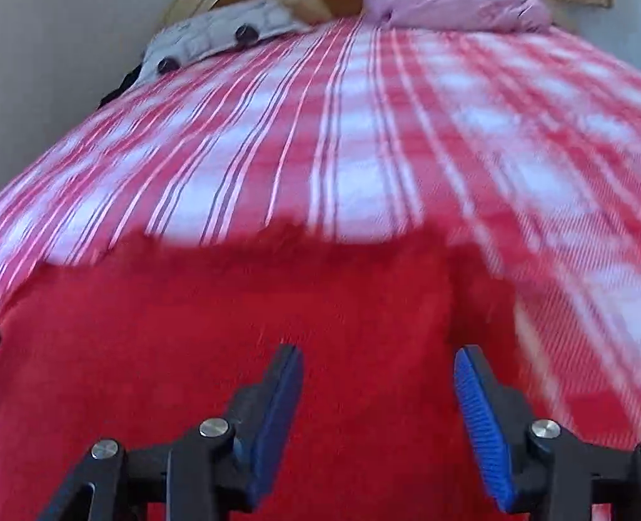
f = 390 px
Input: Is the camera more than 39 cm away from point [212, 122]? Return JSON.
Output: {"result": true}
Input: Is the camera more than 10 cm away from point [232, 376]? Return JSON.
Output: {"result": true}
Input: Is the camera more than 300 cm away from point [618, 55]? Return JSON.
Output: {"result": false}
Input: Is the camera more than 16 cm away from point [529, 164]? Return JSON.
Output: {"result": true}
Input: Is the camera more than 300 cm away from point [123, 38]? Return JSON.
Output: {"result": false}
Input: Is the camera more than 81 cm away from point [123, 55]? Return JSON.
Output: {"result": true}
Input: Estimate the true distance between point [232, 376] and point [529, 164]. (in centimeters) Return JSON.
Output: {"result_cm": 31.4}
